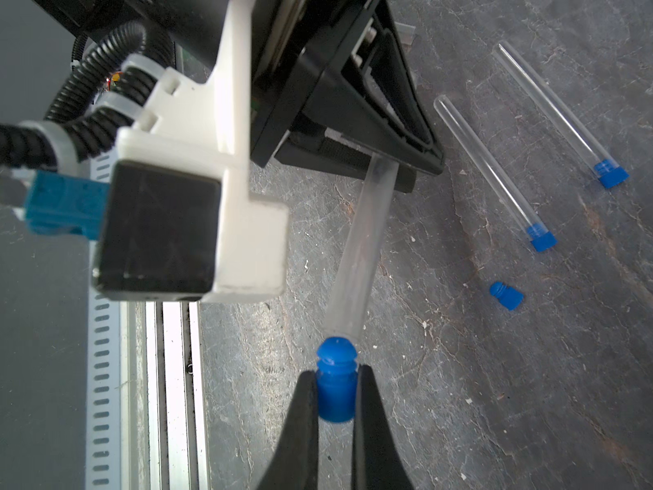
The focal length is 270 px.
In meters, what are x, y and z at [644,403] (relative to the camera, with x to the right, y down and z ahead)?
(0.243, 0.112, 0.211)

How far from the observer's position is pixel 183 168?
0.219ft

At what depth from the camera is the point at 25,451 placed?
0.291m

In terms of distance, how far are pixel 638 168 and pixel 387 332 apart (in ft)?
0.839

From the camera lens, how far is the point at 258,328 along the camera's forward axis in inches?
10.54

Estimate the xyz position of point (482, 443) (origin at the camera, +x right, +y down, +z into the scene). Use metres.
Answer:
(0.126, 0.149, 0.224)

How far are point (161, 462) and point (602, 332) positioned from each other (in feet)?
1.322

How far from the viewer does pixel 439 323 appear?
24.2cm

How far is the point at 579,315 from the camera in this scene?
0.742ft

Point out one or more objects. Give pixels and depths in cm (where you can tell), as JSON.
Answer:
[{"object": "blue stopper", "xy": [335, 400], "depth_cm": 8.8}, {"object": "mat", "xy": [578, 381], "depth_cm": 22.0}, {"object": "clear tube", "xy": [358, 254]}]

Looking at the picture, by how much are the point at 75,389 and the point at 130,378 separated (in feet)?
0.216

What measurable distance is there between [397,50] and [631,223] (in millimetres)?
262

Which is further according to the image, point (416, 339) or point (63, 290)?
point (63, 290)

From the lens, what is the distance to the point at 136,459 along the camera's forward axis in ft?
0.885

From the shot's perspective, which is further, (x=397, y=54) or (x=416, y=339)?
(x=416, y=339)

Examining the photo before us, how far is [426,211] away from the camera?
0.258m

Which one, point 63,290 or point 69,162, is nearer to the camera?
point 69,162

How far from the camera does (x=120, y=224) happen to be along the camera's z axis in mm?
61
